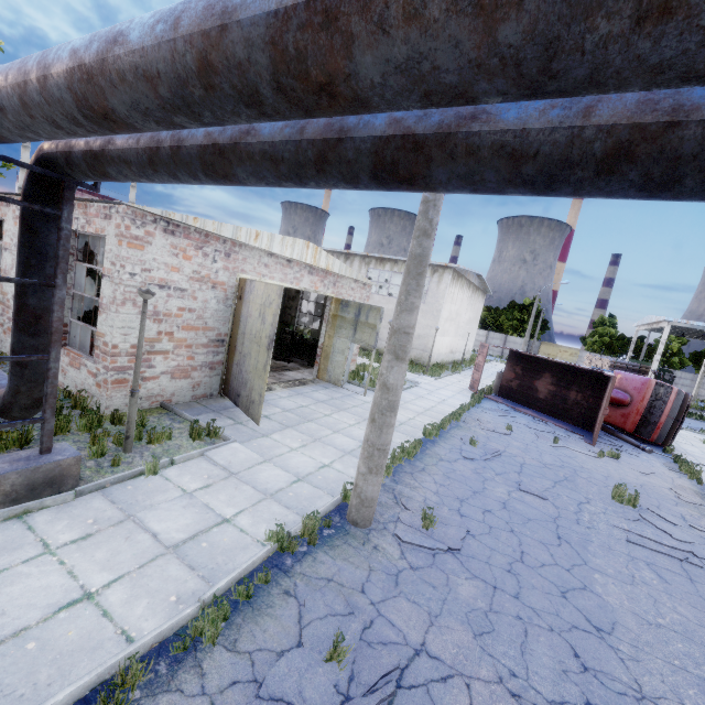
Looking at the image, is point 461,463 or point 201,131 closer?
point 201,131

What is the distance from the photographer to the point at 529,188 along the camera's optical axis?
2.15 meters

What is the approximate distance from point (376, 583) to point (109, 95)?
6118 mm

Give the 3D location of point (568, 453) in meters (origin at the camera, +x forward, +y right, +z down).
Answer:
(13.42, 8.24, 3.84)

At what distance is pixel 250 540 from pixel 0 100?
19.1ft

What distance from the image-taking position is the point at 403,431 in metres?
12.0

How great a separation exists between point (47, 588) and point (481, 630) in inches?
213

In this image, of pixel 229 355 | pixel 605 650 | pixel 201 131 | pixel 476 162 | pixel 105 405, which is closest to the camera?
pixel 476 162

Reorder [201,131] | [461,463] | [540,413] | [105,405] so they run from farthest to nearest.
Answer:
[540,413] → [461,463] → [105,405] → [201,131]

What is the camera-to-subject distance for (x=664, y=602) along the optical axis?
6.08m

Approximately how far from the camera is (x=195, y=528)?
18.0 ft

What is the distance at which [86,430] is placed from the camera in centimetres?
767

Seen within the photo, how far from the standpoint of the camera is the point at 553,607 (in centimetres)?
542

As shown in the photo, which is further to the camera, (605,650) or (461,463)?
(461,463)

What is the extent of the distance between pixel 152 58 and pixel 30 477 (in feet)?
20.0

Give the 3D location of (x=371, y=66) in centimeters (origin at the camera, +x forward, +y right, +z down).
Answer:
(141, 8, -114)

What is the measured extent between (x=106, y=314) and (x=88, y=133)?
6.84 metres

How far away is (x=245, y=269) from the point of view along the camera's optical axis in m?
11.3

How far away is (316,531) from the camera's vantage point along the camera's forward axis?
5723 mm

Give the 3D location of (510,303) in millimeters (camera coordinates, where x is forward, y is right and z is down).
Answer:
(61875, 27747, -8604)

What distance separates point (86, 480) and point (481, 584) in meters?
6.83

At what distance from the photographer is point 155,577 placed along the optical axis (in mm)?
4512
